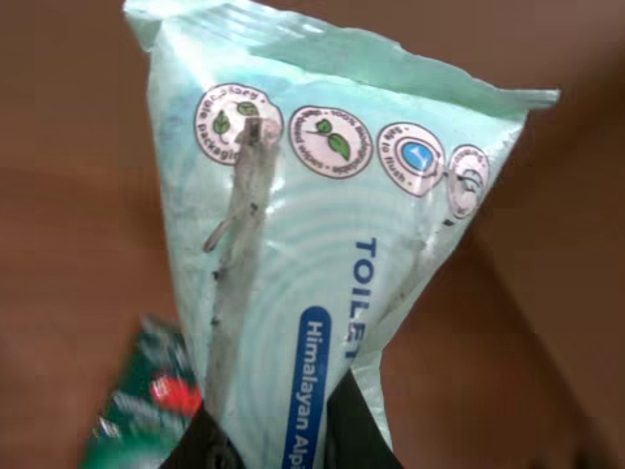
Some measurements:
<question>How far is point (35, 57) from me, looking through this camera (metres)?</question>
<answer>0.47</answer>
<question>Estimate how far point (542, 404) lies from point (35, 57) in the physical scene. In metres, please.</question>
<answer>0.98</answer>
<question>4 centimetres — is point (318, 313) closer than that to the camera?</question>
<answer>no</answer>
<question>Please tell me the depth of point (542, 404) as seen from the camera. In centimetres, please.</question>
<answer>81</answer>
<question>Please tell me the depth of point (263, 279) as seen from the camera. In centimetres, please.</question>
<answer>7</answer>
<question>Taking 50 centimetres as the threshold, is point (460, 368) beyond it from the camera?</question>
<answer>yes</answer>
